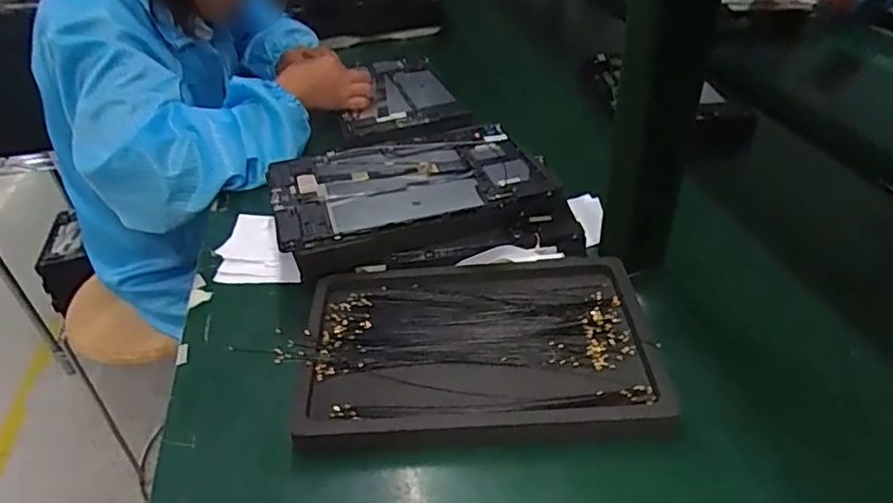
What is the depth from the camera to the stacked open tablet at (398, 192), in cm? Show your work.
Opposite edges: (275, 226), (546, 169)
Actual size parallel to the image plane: about 26.0 cm
Size in the image = sqrt((546 - 275)^2 + (226 - 169)^2) = 277 px
Focal length: about 600 px
Depth = focal length * actual size / size in the image = 600 * 26.0 / 277 = 56.3 cm
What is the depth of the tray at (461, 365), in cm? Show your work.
Opposite edges: (290, 419), (678, 399)
Actual size parallel to the image plane: about 28.3 cm
Size in the image = sqrt((678 - 290)^2 + (419 - 399)^2) = 389 px
Depth = focal length * actual size / size in the image = 600 * 28.3 / 389 = 43.7 cm
